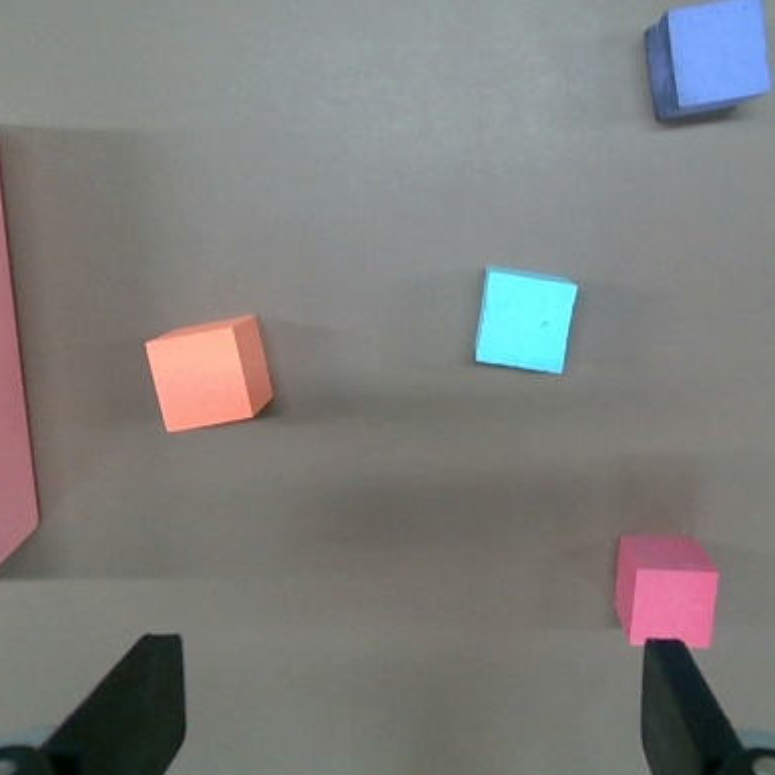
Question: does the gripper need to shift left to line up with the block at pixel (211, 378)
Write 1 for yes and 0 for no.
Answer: 1

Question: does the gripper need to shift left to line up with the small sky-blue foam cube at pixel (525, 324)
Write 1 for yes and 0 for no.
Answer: 0

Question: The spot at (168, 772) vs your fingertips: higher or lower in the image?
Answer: lower

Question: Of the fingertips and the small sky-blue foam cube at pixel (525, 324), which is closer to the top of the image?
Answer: the small sky-blue foam cube at pixel (525, 324)

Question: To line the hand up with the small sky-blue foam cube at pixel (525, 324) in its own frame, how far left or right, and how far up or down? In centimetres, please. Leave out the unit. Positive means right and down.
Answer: (4.8, -5.6)

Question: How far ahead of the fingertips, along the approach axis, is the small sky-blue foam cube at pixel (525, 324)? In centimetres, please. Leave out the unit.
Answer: 35.0

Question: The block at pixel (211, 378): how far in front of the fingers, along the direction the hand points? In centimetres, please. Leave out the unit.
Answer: 34.9

